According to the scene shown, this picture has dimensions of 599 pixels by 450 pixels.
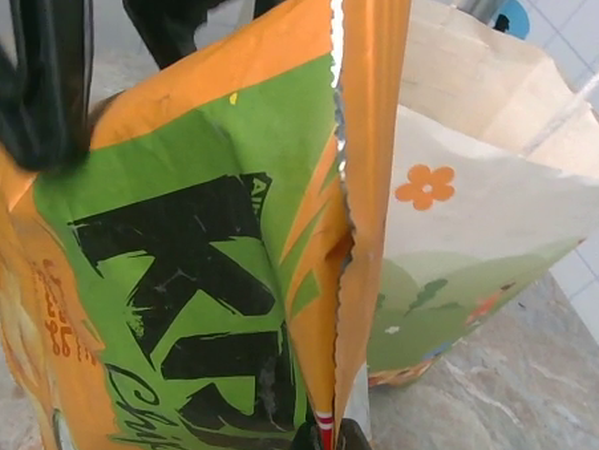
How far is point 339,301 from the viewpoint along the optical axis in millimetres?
79

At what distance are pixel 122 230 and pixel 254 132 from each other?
4.1 centimetres

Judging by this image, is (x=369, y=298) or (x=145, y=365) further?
(x=145, y=365)

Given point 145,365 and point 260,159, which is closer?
point 260,159

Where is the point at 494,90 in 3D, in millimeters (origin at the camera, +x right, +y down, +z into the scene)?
(132, -91, 353)

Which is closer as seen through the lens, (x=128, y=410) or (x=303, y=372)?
(x=303, y=372)

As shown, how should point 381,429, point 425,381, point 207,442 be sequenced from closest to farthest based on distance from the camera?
1. point 207,442
2. point 381,429
3. point 425,381

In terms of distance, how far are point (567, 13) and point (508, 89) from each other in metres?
0.43

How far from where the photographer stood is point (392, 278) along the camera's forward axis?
26.0 centimetres

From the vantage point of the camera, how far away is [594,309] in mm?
637

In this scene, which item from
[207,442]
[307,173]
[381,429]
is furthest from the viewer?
[381,429]

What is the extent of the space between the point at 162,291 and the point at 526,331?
55.2 centimetres

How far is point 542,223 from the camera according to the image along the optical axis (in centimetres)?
24.9

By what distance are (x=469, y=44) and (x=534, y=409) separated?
35.9 centimetres

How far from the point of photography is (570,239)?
0.906 ft

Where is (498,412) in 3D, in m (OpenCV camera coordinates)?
(0.189, 0.177, 0.474)

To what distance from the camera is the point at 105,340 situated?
12.1 centimetres

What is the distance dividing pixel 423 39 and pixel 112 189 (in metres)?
0.28

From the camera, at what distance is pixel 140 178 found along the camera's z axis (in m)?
0.10

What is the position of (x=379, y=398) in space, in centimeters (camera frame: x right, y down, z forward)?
(6.8, 14.8, 43.3)

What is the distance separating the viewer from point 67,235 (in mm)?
112

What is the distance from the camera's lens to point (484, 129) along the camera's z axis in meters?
0.37

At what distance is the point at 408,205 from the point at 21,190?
151 millimetres
